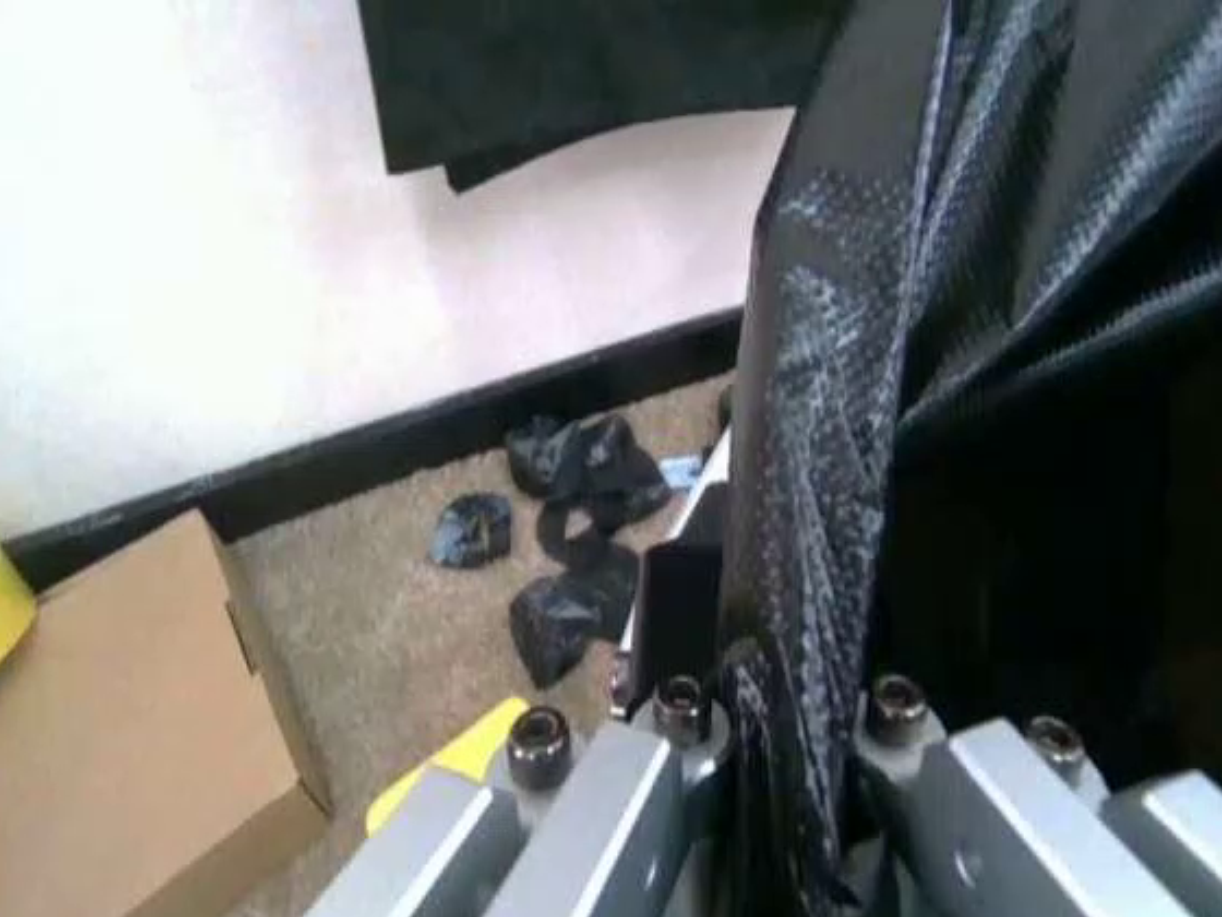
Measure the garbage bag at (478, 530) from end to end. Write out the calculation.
True size ≈ 5.6 cm
Opposite edges: (437, 530), (509, 530)
Size in pixels = 509 - 437 = 72 px
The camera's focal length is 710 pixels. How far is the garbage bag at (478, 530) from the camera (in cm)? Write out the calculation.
Depth = focal length × true size / size in pixels = 710 × 5.6 / 72 = 55.2 cm
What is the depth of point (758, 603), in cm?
9.5
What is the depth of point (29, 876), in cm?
37.3
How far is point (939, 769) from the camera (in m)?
0.08
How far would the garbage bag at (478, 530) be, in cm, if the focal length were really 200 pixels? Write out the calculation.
Depth = focal length × true size / size in pixels = 200 × 5.6 / 72 = 15.6 cm
